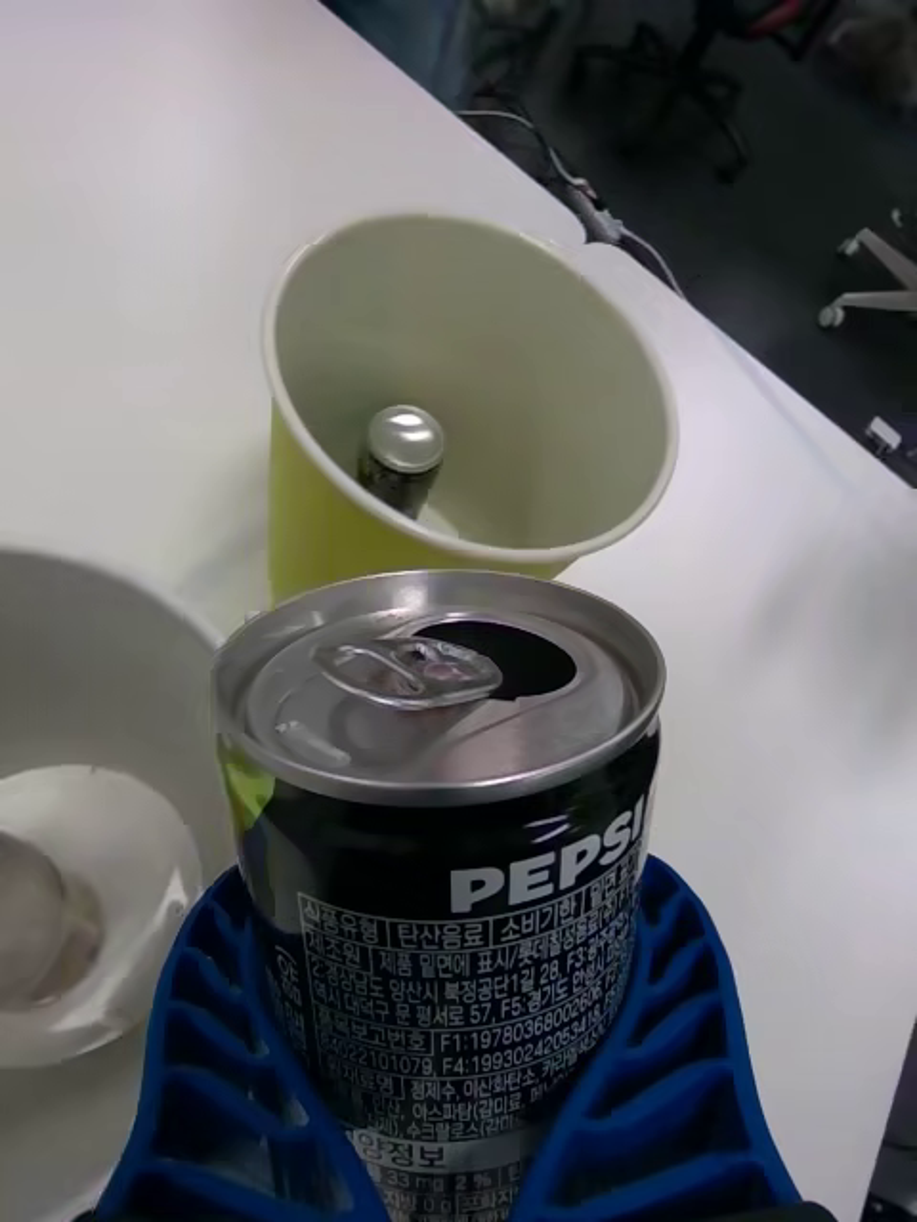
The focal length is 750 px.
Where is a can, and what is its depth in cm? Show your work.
Position in the image: (402, 455)
Endpoints: (366, 441), (436, 472)
Size in pixels = √((436 − 366)² + (472 − 441)²) = 77 px
True size ≈ 4.6 cm
Depth = focal length × true size / size in pixels = 750 × 4.6 / 77 = 44.8 cm
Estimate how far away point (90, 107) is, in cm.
63.7
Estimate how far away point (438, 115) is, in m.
0.796
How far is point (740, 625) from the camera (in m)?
0.634
